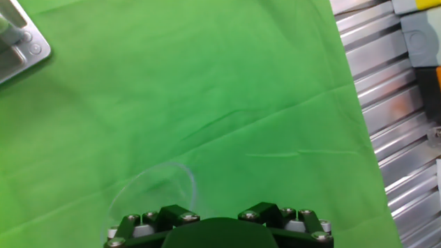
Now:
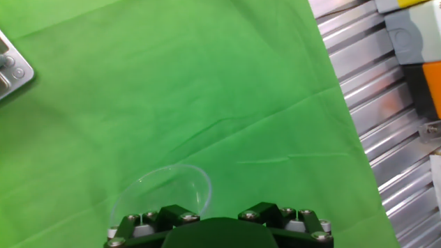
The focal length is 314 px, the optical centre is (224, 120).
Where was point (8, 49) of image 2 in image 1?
[25, 23]
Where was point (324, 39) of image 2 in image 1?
[341, 36]
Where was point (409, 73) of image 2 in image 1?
[421, 76]
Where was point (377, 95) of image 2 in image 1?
[388, 97]
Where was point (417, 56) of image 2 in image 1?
[431, 59]
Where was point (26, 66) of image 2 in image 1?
[43, 43]
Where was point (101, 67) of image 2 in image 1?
[118, 49]
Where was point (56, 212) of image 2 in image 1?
[64, 194]
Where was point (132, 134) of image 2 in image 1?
[145, 120]
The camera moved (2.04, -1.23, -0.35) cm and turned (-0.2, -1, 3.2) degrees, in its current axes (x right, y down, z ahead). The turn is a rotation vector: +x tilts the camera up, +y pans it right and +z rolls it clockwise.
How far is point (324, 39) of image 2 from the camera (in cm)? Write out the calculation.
Same point in image 1: (341, 36)
Lens distortion: small
With the camera's turn undone = (341, 36) rotated by (0.2, 1, -3.2) degrees = (342, 28)
Parallax in x = 342 - 324 = 18 px
Pixels from centre = 342 - 224 = 118 px
Depth = (focal length × move right - pixels from centre × move ahead) / parallax = (314 × 2.04 - 118 × (-0.35)) / 18 = (640.56 - (-41.3)) / 18 = 681.86 / 18 = 37.9 cm
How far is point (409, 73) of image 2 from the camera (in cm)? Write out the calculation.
Same point in image 1: (421, 76)
Lens distortion: small
With the camera's turn undone = (421, 76) rotated by (0.2, 1, -3.2) degrees = (426, 63)
Parallax in x = 426 - 409 = 17 px
Pixels from centre = 426 - 224 = 202 px
Depth = (focal length × move right - pixels from centre × move ahead) / parallax = (314 × 2.04 - 202 × (-0.35)) / 17 = (640.56 - (-70.7)) / 17 = 711.26 / 17 = 41.8 cm
